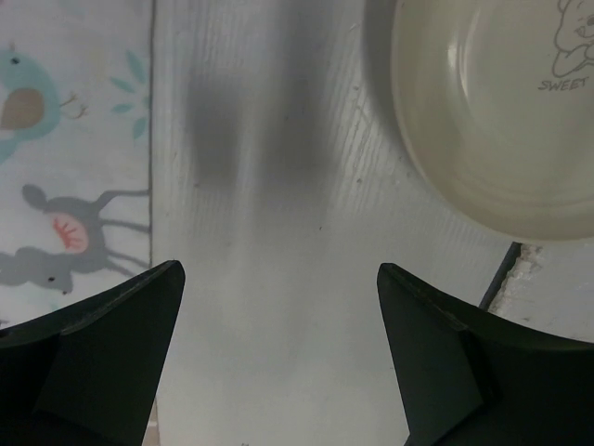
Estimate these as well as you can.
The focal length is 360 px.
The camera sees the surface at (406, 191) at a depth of 0.203 metres.
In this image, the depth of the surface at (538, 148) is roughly 0.195 metres.
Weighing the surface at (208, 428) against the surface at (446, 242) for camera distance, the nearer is the surface at (446, 242).
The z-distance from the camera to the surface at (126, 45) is 0.162 metres.
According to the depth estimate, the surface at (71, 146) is 0.181 metres from the camera.
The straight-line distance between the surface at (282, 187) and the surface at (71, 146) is 0.109 metres.
